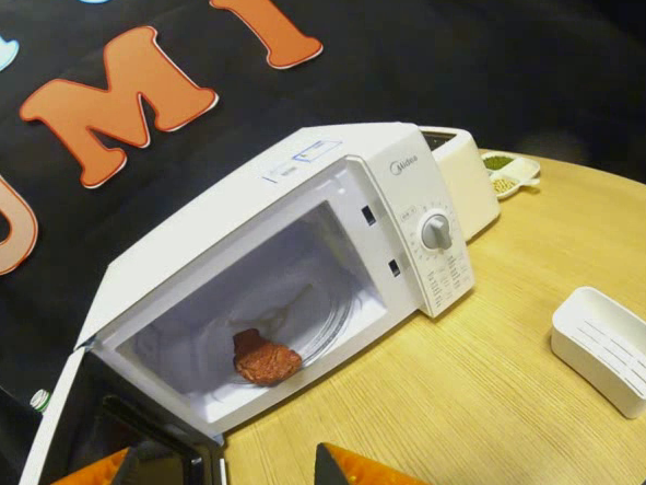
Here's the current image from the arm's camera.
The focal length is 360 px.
> Give an estimate of the distance between the white microwave seen at (x=273, y=228) and the spot at pixel (x=154, y=434). Give it in cm. Roughly is fine.
26 cm.
> Estimate the true distance between the wooden table seen at (x=492, y=414) and the spot at pixel (x=186, y=440). Give it in cm. Roughly is fine.
33 cm.
> Say the depth of the spot at pixel (x=186, y=440). Give it in cm. Roughly is fine.
31 cm.
